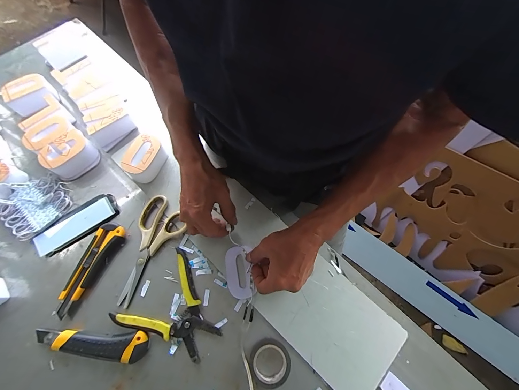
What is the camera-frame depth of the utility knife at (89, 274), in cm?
41.4
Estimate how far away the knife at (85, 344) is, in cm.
37.2
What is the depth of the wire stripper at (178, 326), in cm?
38.9
